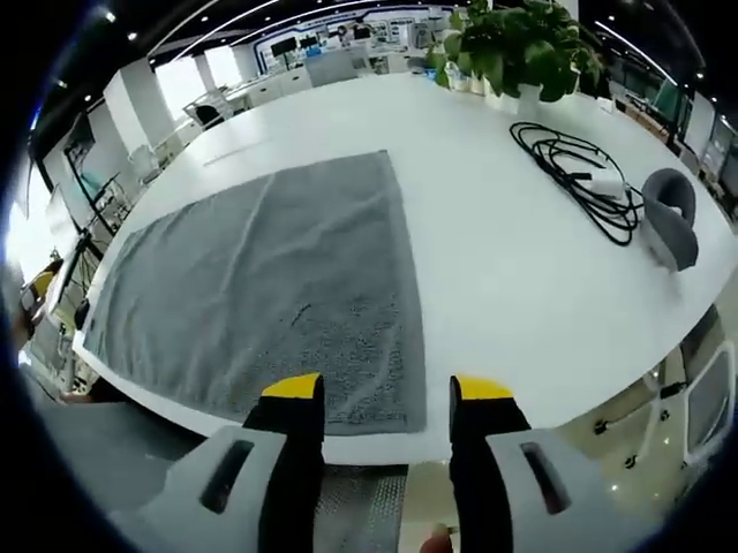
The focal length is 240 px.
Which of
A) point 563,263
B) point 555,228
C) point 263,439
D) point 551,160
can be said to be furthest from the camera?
point 551,160

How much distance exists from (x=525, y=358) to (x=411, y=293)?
10.4 cm

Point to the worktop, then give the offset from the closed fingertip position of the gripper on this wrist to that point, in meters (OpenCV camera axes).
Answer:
(519, 288), offset (0.105, -0.039, 0.053)

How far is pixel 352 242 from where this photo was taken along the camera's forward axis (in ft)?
0.761

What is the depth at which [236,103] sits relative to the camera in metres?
2.172

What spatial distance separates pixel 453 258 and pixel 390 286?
0.061m

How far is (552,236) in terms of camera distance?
0.674 ft

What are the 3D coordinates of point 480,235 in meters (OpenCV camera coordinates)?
(0.094, -0.032, 0.218)

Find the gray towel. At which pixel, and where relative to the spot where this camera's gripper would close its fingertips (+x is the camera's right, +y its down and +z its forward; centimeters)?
(265,277), offset (-12.5, -4.8, 9.4)

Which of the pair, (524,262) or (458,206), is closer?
(524,262)

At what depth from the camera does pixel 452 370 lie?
6.05 inches

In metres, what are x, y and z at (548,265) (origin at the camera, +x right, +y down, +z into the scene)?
(0.155, -0.004, 0.188)

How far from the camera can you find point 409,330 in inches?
6.85

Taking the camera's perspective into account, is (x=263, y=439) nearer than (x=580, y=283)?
Yes

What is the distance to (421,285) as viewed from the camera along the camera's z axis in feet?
0.642

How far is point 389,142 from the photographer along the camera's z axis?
1.150ft

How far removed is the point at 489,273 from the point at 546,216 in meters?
0.116

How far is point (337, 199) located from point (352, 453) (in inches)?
10.03

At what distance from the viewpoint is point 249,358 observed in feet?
0.565
